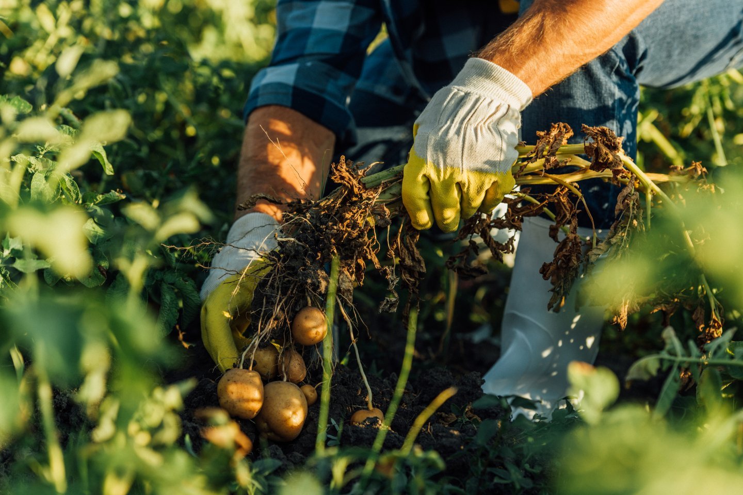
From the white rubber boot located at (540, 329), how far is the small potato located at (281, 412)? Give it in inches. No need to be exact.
Around 17 inches.
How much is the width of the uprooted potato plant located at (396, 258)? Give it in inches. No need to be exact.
11 inches, roughly.
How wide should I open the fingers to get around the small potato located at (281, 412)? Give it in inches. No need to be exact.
Maybe 2 inches.
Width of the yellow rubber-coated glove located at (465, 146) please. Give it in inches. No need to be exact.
My estimate is 5 inches.
